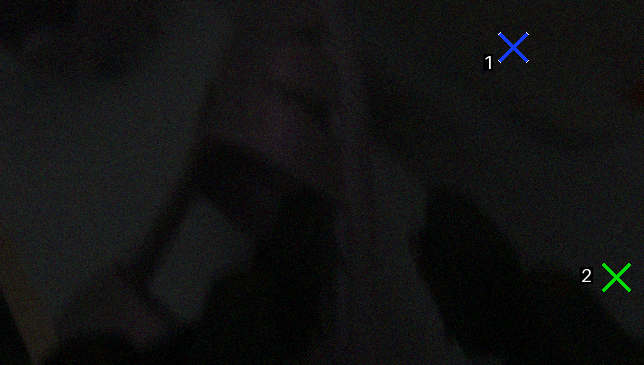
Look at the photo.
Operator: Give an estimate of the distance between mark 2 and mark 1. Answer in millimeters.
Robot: Close to 110 millimeters.
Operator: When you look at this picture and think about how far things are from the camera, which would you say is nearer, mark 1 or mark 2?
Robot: Mark 2, it seems.
